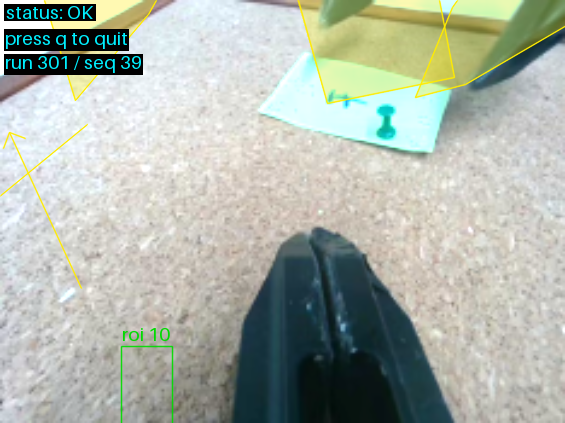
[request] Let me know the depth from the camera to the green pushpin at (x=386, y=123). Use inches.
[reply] 5.4 inches or so.
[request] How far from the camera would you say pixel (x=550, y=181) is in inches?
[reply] Close to 4.9 inches.
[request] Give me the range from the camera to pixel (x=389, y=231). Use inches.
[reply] Approximately 4.4 inches.
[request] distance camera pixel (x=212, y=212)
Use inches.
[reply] Somewhere near 4.6 inches.
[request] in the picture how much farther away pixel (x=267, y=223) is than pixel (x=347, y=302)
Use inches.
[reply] 1.9 inches farther.
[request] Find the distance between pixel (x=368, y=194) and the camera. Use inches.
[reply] 4.8 inches, roughly.
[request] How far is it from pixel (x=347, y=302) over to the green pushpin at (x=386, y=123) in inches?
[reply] About 3.7 inches.
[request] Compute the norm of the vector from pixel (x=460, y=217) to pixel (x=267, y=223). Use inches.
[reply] 2.5 inches
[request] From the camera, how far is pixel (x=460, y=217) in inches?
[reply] It's roughly 4.5 inches from the lens.
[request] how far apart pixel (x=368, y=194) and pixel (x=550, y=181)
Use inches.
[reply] roughly 2.7 inches
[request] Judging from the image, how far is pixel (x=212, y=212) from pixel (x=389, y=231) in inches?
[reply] About 2.3 inches, straight-line.
